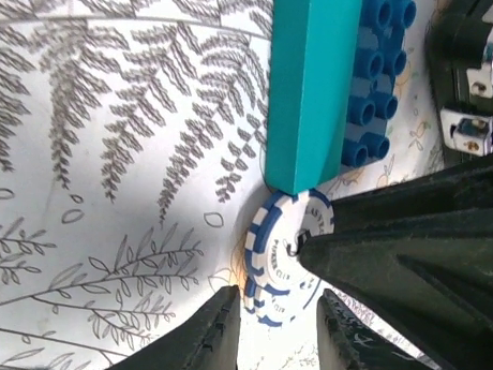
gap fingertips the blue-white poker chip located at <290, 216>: 2.8 centimeters
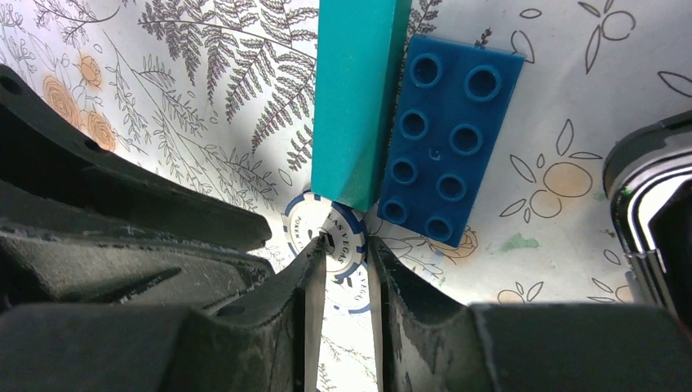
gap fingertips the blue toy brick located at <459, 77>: 8.0 centimeters
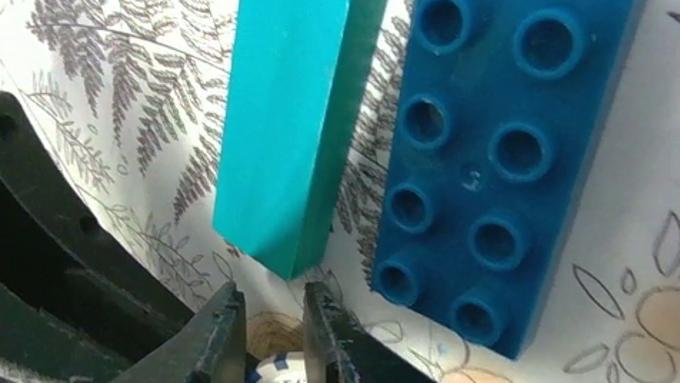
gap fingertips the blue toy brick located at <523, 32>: 8.5 centimeters
